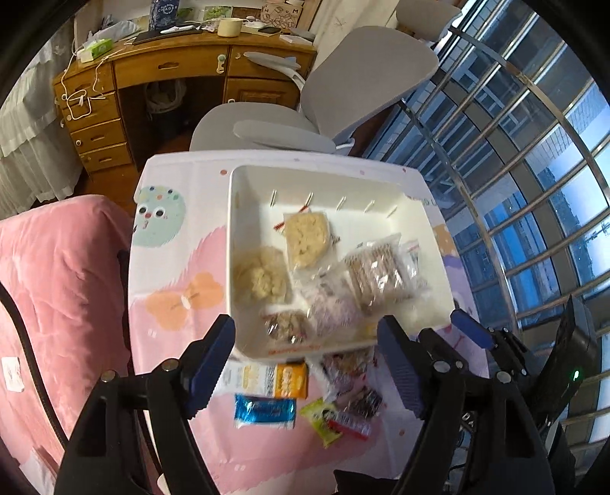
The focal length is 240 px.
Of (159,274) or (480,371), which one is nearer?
(159,274)

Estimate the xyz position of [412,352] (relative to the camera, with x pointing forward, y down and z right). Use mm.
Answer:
(79, 37, 42)

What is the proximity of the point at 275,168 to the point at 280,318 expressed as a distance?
0.657ft

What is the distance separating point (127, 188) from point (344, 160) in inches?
44.53

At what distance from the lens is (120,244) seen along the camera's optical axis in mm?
520

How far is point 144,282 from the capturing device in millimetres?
275

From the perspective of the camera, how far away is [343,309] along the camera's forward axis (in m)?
0.30

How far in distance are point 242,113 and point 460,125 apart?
0.76m

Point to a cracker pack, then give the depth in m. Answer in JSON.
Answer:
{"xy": [381, 272], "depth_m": 0.313}

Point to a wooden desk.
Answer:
(171,68)

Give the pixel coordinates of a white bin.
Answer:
(233, 243)

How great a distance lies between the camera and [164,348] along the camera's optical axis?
25.2 centimetres

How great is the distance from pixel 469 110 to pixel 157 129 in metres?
1.51

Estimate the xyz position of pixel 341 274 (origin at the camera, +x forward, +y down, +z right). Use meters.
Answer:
(0.333, 0.023, 0.054)

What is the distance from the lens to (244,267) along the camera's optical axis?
0.29 metres

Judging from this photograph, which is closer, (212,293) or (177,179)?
(212,293)

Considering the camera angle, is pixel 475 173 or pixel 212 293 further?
pixel 475 173

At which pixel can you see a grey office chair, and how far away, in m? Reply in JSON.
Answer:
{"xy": [343, 95], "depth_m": 0.551}

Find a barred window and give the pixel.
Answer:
(534, 190)

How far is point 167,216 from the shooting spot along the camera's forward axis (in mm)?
320

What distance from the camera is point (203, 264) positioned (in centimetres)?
31.1

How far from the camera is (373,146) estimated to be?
2.916 ft

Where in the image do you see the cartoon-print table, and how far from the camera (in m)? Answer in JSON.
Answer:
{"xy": [171, 266], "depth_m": 0.296}
